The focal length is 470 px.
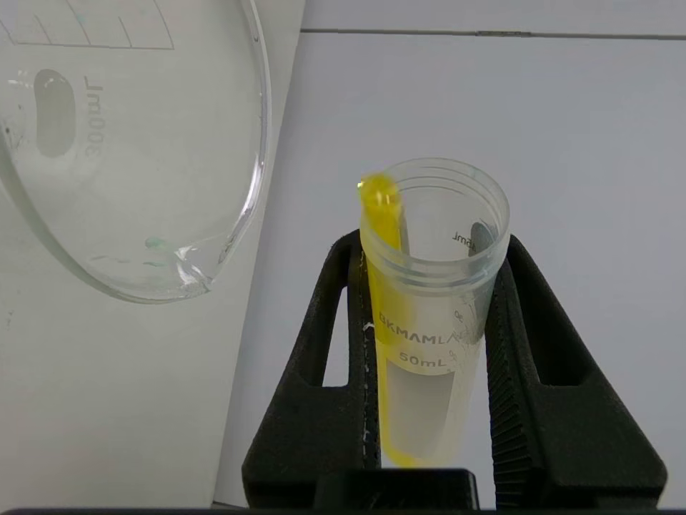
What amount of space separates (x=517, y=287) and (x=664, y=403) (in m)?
0.249

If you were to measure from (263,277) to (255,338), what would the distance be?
1.93 inches

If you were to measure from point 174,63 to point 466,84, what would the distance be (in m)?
0.225

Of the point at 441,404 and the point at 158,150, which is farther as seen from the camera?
the point at 158,150

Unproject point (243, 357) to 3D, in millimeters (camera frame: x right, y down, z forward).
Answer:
(-77, 78, 374)

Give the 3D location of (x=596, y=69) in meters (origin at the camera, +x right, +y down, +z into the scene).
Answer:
(0.199, -0.148, 0.348)

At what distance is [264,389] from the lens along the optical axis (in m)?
0.365

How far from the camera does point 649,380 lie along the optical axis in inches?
11.79

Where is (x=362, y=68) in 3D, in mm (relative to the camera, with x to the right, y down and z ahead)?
(18, -161, 398)

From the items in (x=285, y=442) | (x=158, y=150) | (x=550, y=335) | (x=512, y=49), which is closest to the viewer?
(x=285, y=442)

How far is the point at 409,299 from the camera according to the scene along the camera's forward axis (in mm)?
133

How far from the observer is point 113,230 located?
0.227 m

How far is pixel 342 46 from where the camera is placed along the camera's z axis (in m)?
0.407

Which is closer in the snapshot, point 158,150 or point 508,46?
point 158,150

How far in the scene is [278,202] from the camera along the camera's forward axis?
392 mm

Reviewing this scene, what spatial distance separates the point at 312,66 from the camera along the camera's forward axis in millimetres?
410

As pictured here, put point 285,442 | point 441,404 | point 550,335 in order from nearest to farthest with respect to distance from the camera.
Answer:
point 285,442, point 550,335, point 441,404

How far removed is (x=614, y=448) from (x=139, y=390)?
0.774 ft

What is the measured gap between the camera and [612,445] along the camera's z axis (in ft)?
0.281

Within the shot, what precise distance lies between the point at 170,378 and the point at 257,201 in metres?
0.147

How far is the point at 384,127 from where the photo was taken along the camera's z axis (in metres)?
0.383

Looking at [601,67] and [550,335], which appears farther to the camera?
[601,67]

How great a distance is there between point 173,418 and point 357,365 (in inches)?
8.49
